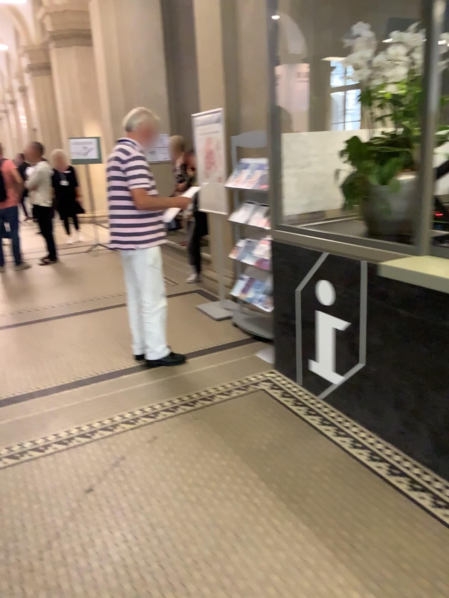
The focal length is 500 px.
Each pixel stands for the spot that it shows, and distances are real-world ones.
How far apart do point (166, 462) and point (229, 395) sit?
29.9 inches

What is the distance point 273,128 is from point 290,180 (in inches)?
14.1

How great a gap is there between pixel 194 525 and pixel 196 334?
2.27 m

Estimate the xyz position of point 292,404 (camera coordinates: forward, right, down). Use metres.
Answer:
(2.97, 0.40, 0.64)

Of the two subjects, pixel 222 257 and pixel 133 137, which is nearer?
pixel 133 137

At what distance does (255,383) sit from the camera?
3.28m

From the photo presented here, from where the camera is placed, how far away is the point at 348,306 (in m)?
2.66

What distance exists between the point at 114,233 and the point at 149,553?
2.06m

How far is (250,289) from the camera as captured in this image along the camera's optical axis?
164 inches

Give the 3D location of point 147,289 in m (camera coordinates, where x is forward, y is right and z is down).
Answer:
(3.55, -0.56, -0.05)

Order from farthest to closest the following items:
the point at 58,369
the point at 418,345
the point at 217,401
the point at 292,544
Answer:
1. the point at 58,369
2. the point at 217,401
3. the point at 418,345
4. the point at 292,544

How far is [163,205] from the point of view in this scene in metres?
3.31

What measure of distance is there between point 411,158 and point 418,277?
94 centimetres

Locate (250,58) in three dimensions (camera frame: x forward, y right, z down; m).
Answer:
(4.43, 0.22, -2.13)

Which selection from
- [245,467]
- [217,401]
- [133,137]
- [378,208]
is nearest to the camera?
[245,467]

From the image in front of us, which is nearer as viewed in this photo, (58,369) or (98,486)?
(98,486)

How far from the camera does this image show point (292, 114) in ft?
12.6

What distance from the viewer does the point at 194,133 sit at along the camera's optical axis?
4.58 metres

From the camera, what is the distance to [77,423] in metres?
2.92

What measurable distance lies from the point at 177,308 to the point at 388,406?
279 cm

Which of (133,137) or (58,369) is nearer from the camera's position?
(133,137)

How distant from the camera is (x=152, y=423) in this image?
2.87 meters

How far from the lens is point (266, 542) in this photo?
195 cm
